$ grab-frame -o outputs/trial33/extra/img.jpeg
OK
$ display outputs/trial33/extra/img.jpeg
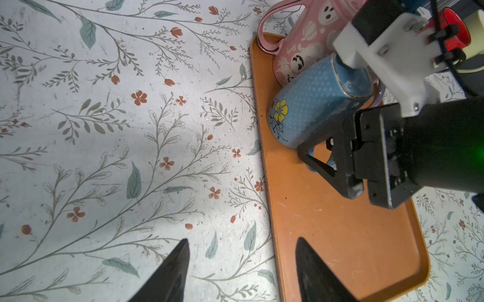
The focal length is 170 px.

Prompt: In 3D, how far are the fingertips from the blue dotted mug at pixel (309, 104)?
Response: About 14.5 cm

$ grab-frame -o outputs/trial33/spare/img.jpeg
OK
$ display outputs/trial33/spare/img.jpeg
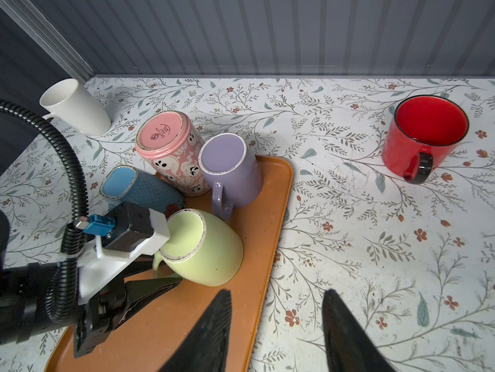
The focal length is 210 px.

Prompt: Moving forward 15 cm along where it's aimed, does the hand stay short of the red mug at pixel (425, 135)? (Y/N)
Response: Y

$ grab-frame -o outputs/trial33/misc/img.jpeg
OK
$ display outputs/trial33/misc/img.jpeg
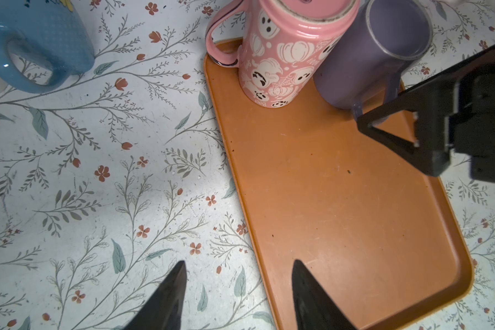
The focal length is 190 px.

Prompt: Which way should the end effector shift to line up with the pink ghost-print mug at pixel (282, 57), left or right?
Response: Right

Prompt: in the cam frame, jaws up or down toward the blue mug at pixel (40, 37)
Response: Up

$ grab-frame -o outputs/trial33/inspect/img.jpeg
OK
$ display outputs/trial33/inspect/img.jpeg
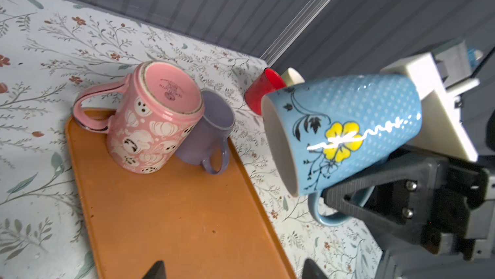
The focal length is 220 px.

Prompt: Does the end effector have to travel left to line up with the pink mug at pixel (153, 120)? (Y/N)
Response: Y

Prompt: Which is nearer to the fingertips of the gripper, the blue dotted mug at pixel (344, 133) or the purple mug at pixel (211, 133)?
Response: The blue dotted mug

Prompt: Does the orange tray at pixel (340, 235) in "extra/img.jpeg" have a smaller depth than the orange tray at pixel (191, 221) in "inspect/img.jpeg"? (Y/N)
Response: Y

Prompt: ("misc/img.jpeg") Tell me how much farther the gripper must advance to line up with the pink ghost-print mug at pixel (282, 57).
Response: About 11.8 cm

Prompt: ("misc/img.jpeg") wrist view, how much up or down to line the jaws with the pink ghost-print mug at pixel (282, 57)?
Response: Up 9.4 cm

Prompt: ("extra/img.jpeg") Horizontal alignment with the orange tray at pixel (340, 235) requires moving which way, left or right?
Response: Right

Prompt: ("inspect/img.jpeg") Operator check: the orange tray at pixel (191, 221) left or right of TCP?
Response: Left

